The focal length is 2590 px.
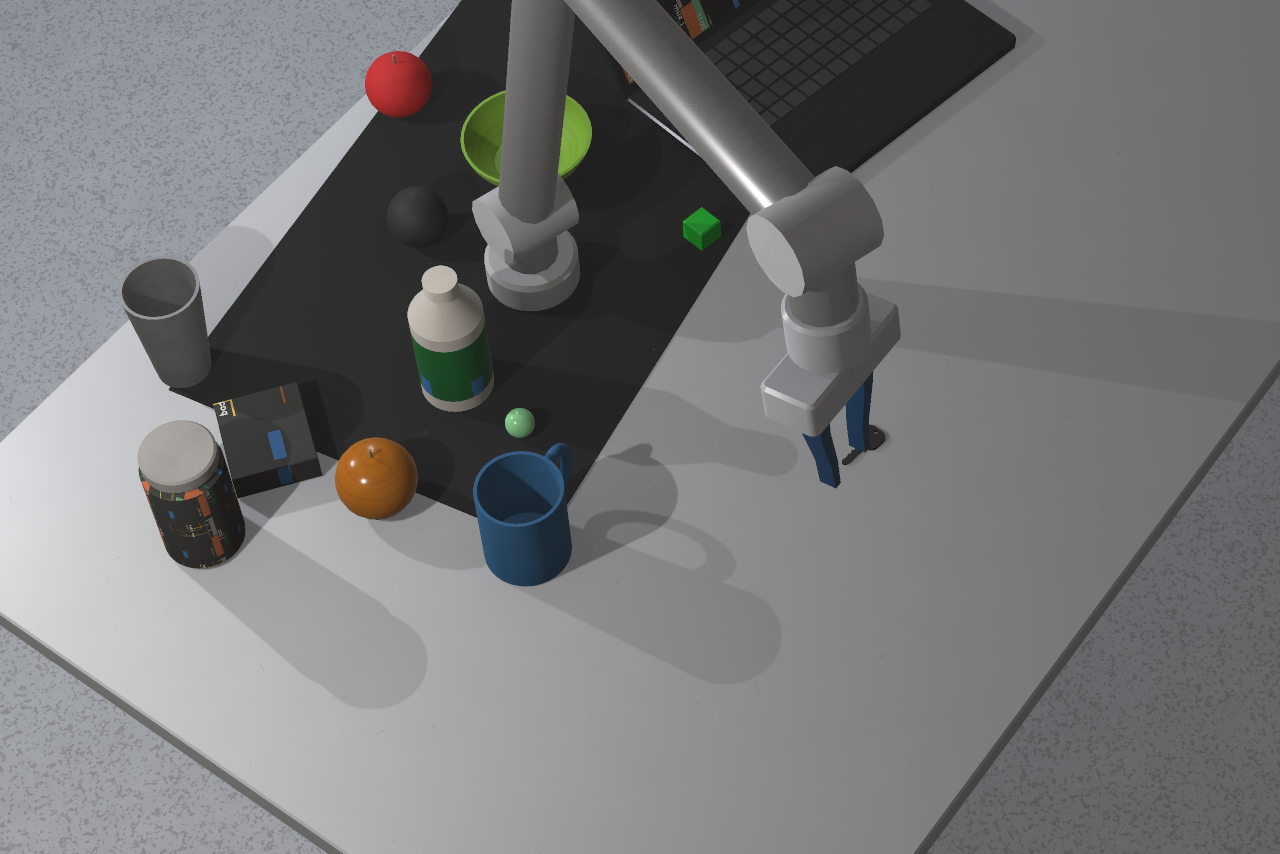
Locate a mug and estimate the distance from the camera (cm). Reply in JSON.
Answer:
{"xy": [525, 501], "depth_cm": 218.6}

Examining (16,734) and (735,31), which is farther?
(16,734)

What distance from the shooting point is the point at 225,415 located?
2245 millimetres

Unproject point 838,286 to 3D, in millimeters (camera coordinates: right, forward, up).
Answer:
(138, 1797, 98)

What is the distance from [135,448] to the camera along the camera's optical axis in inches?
89.21

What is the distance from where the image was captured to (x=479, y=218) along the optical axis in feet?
7.483

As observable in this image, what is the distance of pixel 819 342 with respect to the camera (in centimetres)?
182.6

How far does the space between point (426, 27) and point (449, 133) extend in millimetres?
984

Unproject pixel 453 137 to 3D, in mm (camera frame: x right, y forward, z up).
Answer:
(-177, 2457, 275)

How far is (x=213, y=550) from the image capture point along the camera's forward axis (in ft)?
7.106

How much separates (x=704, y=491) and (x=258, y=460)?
1.255 feet

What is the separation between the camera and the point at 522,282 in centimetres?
230.6

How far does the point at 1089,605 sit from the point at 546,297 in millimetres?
556

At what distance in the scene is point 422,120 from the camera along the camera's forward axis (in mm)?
2472

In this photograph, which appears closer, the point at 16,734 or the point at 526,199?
the point at 526,199

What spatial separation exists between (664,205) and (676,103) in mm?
576

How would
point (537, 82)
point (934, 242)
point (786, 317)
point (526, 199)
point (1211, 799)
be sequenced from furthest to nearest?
point (1211, 799), point (934, 242), point (526, 199), point (537, 82), point (786, 317)

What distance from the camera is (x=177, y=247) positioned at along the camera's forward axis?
320.9cm

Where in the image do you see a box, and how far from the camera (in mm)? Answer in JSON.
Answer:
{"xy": [267, 440], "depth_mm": 2227}
